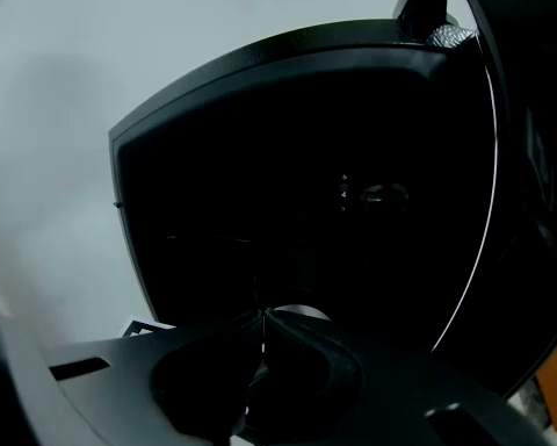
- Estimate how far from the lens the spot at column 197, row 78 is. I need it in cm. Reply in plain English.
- Roughly 10.1 centimeters from the viewpoint.
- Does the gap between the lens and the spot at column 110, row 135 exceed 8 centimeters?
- yes
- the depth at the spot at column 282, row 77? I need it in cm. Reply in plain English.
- 8.4 centimeters.
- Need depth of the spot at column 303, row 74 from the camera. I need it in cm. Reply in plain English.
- 8.0 centimeters from the camera.
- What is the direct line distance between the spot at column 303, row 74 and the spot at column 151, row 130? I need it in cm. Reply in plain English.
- About 15.2 centimeters.
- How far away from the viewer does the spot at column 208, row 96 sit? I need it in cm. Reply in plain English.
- About 10.3 centimeters from the camera.
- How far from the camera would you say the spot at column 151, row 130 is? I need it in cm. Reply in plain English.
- About 13.7 centimeters.
